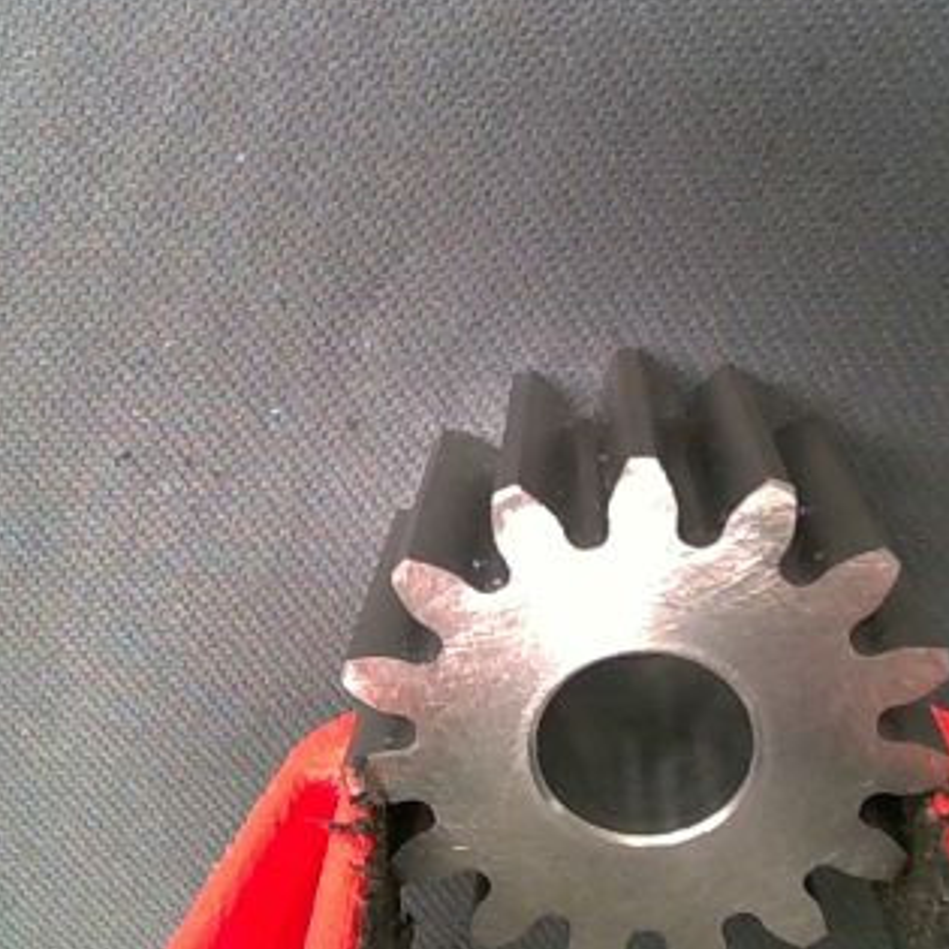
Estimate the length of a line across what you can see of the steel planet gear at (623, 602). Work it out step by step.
Real span ≈ 4.1 cm
Opposite edges: (562, 401), (722, 929)
Span in pixels = sqrt((722 - 562)^2 + (929 - 401)^2) = 552 px
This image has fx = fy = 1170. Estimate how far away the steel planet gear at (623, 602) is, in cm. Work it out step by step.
Distance from the camera = focal length * real span / span in pixels = 1170 * 4.1 / 552 = 8.7 cm
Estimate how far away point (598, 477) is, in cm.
8.4
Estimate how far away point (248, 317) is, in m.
0.10
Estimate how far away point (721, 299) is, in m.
0.09
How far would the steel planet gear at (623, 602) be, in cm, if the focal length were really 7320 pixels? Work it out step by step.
Distance from the camera = focal length * real span / span in pixels = 7320 * 4.1 / 552 = 54.4 cm
